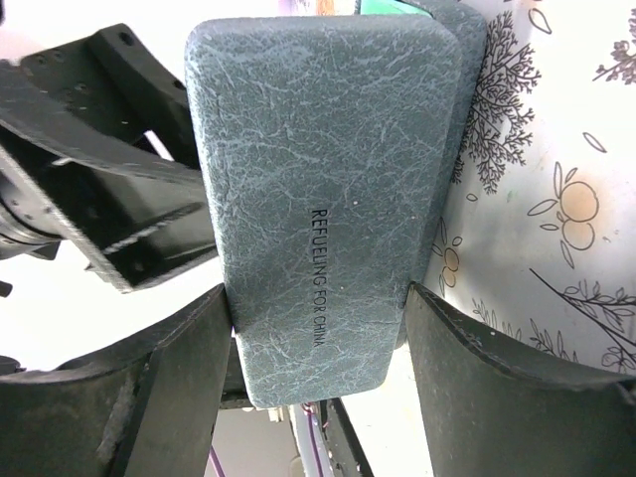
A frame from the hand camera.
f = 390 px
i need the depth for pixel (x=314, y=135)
I'd estimate 99 mm.
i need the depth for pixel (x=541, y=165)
I'd estimate 100 mm.
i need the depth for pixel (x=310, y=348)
I'd estimate 150 mm.
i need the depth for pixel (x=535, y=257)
I'd estimate 108 mm.
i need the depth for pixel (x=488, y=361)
I'd estimate 75 mm.
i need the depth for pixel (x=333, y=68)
I'd estimate 90 mm.
